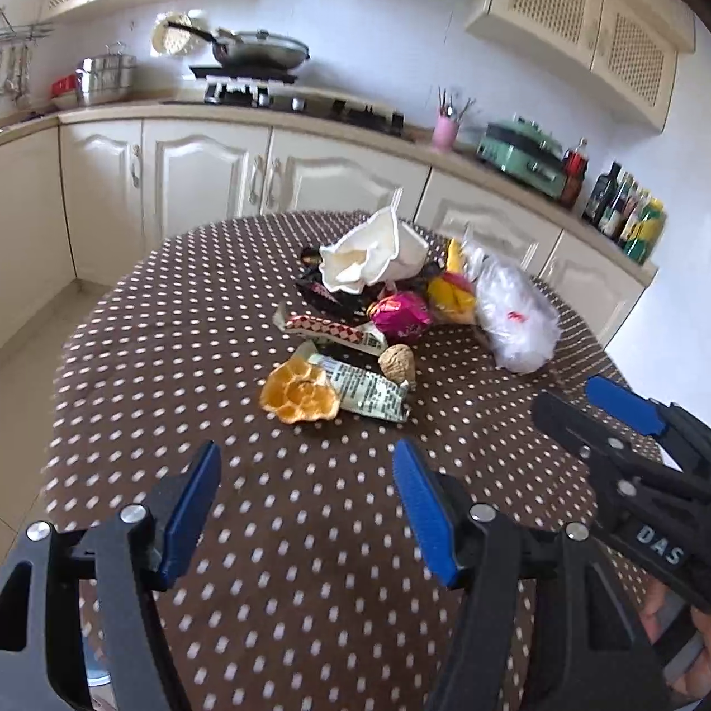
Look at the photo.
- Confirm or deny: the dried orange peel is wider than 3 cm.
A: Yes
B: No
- A
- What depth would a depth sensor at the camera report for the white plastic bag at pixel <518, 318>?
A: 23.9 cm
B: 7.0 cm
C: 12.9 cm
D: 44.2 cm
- A
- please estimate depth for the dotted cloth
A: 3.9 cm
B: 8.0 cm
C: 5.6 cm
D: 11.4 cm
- D
